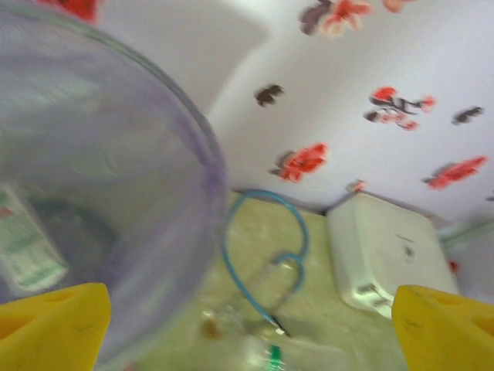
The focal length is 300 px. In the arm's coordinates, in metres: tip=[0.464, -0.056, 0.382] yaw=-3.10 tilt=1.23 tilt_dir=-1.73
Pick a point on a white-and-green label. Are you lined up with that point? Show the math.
White-and-green label: at (28, 247)
Where the gripper would land, going straight down: (159, 339)
Offset right in the image: about -0.111 m
Offset up in the image: about 0.104 m
Image right, in the arm's axes = (cos(yaw), sin(yaw)) = (cos(-3.10), sin(-3.10)) = (-0.999, -0.042)
Image up, in the arm's axes = (-sin(yaw), cos(yaw)) = (0.042, -0.999)
Move = offset right * image right + offset up * image up = -0.111 * (-0.999, -0.042) + 0.104 * (0.042, -0.999) = (0.115, -0.099) m
New position = tip + move = (0.464, -0.056) + (0.115, -0.099) = (0.579, -0.155) m
Distance to move = sqrt(0.115^2 + (-0.099)^2) = 0.152 m
Lined up (within 0.02 m)? 0.152 >= 0.02, so no
